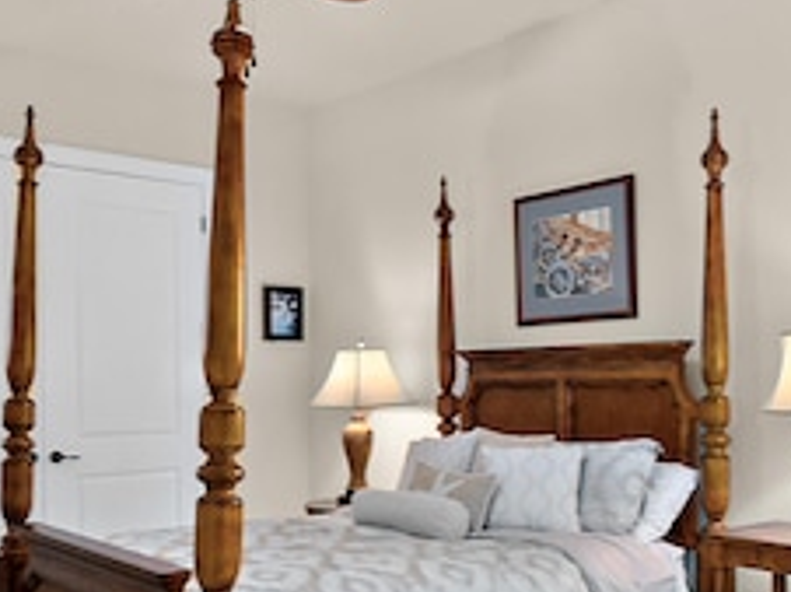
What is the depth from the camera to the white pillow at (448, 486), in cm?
382.3
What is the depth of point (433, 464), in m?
4.291
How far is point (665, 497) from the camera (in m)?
3.760
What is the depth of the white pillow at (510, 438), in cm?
437.5
